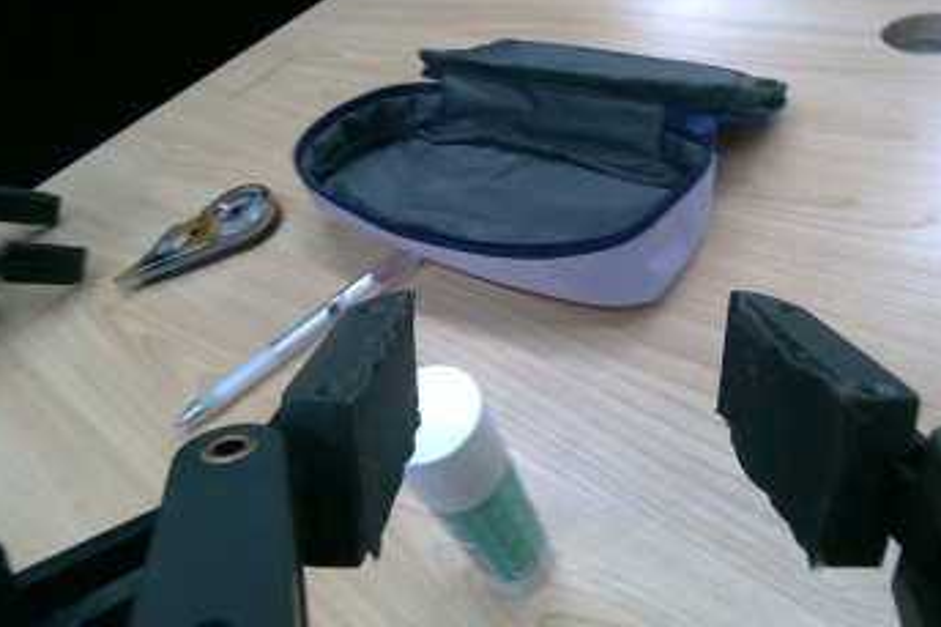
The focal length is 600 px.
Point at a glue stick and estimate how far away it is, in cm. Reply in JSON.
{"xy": [463, 480], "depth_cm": 13.4}
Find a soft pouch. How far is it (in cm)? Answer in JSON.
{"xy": [523, 168], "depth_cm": 33.2}
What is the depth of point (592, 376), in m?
0.243
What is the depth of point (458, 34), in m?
0.495
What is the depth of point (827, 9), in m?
0.392
